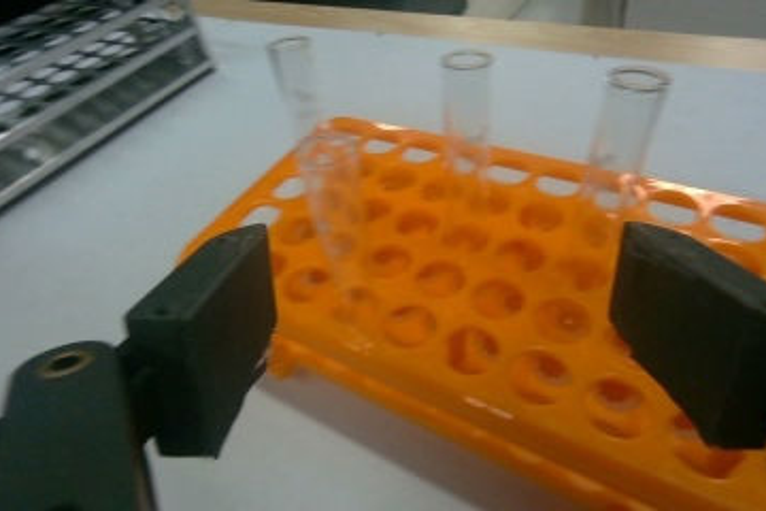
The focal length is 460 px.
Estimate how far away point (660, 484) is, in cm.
11.8
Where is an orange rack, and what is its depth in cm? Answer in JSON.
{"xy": [490, 354], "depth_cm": 15.0}
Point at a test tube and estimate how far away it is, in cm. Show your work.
Location: (290, 52)
Edge pixels: (287, 39), (310, 132)
Span in pixels = √((310 - 287)² + (132 - 39)²) = 96 px
Real span ≈ 3.6 cm
Depth = focal length · real span / span in pixels = 460 · 3.6 / 96 = 17.2 cm
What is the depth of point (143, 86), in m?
0.380
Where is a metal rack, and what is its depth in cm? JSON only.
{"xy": [71, 69], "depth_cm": 33.9}
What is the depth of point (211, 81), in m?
0.417
